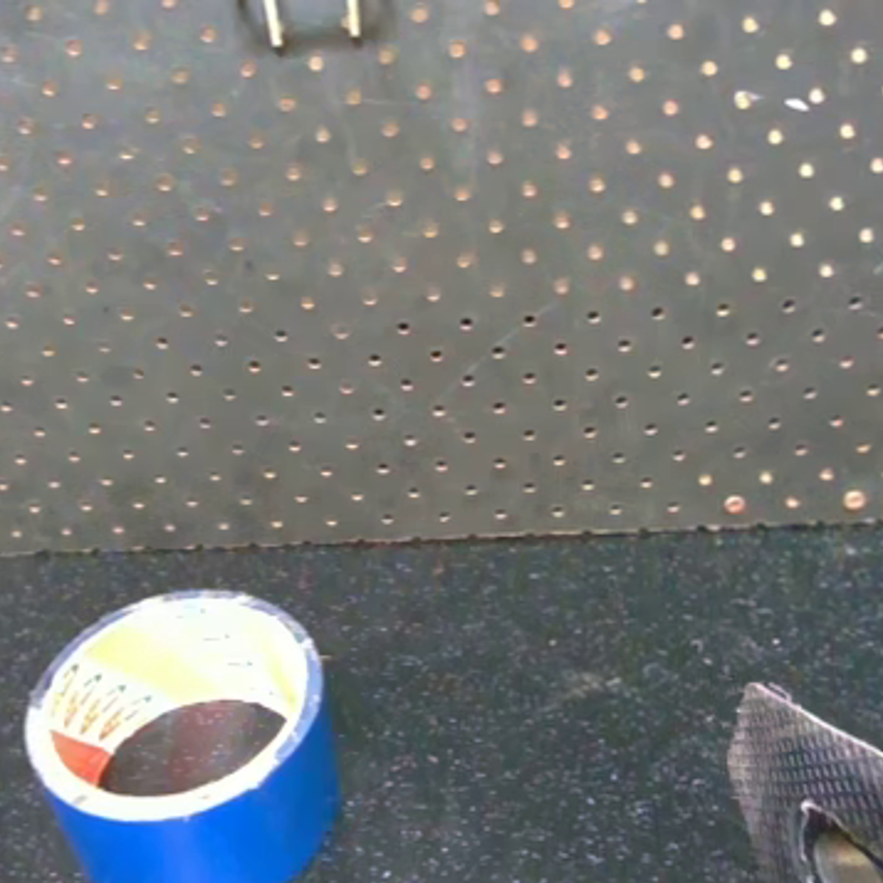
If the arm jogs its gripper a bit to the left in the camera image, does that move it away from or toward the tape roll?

toward

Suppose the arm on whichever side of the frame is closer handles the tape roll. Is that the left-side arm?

yes

